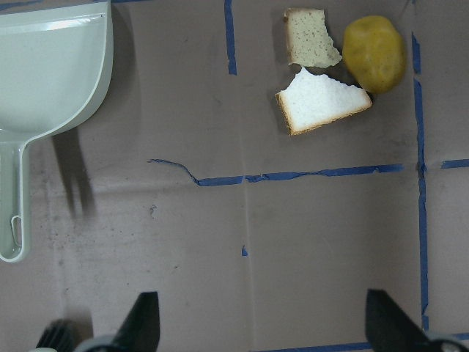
To aim directly at the pale-green dustpan at 56,51, the end effector must shift, in its own camera frame, up.
Projected onto the approach axis, the distance from the fingertips to the pale-green dustpan at 56,51 comes to 287 millimeters.
Seen from the wrist camera, the pale-green dustpan at 56,51 is offset from the fingertips by 238 millimeters to the left.
